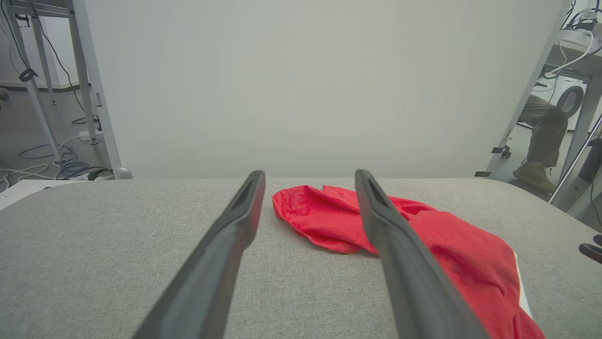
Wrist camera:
Where in the image do you see any garment, and how far from the camera (in millimetres)? If something is missing from the image, reply None.
x=329, y=221, 307 mm
